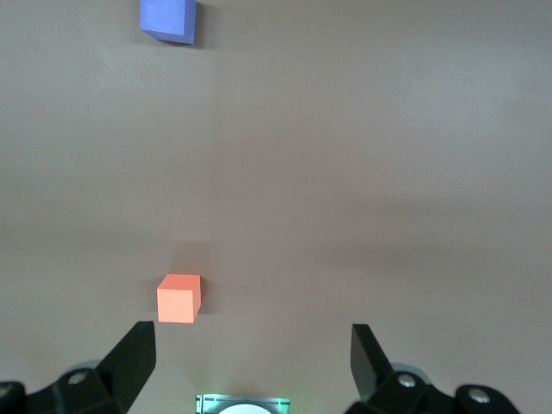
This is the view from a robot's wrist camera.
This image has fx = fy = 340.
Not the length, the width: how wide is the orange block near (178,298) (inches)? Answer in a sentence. To grasp the orange block near (178,298), the gripper must open about 3 in.
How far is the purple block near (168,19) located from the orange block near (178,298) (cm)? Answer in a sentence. Between the purple block near (168,19) and the orange block near (178,298), the distance is 42 cm.
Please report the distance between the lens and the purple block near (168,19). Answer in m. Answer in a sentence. From where the picture was taken, the purple block near (168,19) is about 0.45 m away.
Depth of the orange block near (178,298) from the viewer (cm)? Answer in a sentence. The orange block near (178,298) appears at a camera distance of 56 cm.
